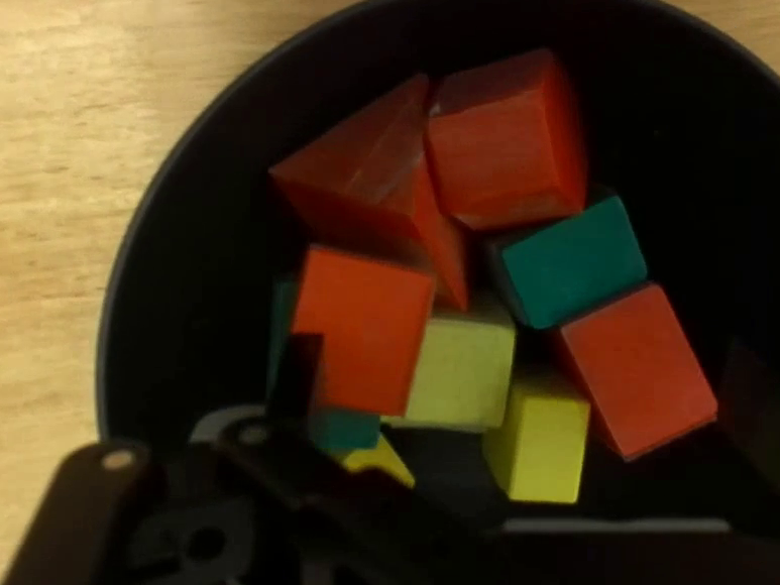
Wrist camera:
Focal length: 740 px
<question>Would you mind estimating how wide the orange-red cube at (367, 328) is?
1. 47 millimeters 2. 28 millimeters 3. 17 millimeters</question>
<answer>2. 28 millimeters</answer>
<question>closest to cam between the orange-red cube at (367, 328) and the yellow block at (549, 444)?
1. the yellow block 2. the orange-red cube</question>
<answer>2. the orange-red cube</answer>
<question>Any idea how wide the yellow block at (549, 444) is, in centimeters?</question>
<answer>2.2 centimeters</answer>
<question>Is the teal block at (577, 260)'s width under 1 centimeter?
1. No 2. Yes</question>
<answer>1. No</answer>
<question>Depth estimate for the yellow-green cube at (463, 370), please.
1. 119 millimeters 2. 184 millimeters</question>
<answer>2. 184 millimeters</answer>
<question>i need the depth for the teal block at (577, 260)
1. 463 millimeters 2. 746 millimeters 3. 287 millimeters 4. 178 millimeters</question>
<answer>4. 178 millimeters</answer>
